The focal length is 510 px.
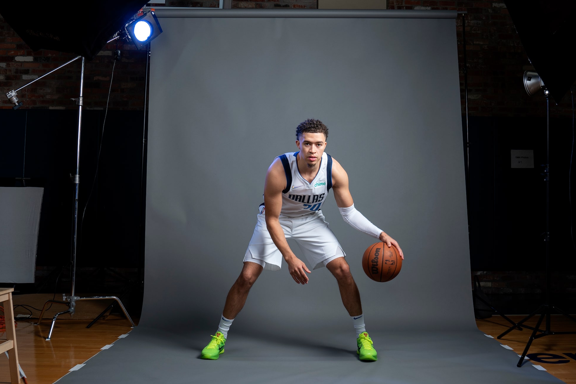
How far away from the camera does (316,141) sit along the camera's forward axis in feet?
10.7

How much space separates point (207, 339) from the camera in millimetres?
3901

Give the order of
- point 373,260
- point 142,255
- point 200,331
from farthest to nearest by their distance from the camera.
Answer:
point 142,255, point 200,331, point 373,260

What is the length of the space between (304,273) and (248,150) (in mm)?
1782

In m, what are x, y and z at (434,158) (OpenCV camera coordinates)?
(1.28, -0.29, 4.43)

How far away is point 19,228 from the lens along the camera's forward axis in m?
5.41

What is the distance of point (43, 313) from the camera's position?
4681 millimetres

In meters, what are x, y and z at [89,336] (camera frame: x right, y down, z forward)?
(-1.49, 1.09, 4.03)

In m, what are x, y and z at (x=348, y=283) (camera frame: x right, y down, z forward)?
(0.41, 0.61, 3.42)

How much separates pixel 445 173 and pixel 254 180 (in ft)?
5.45

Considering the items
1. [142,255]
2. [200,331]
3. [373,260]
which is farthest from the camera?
[142,255]

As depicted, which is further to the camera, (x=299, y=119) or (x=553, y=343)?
(x=299, y=119)

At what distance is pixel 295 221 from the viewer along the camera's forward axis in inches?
140

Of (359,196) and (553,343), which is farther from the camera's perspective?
(359,196)

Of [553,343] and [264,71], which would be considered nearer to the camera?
[553,343]

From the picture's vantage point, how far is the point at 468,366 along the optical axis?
3.13 metres

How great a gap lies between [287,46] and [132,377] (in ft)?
9.86

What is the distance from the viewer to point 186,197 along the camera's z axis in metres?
4.46

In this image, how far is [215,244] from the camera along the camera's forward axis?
14.4 ft

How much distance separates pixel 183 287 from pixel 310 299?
1062 millimetres

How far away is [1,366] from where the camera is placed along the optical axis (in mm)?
3283

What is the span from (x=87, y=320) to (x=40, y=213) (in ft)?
5.06

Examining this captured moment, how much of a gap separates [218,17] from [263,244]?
2.34m
